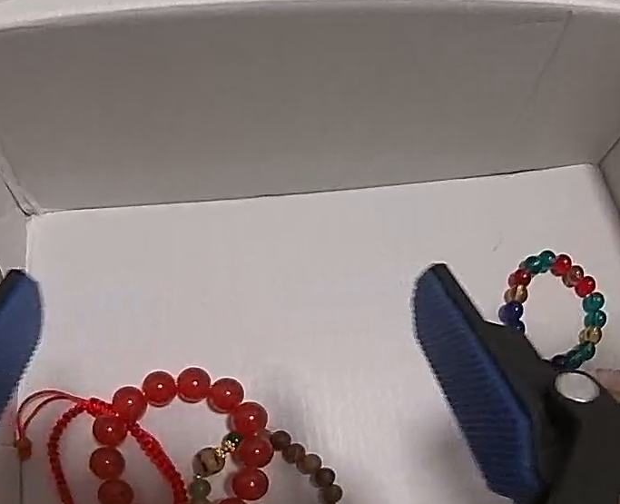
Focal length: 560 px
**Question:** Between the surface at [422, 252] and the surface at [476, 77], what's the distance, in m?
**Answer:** 0.09

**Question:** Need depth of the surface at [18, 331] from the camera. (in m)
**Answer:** 0.10

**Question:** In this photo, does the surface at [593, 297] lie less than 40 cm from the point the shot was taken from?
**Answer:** Yes.

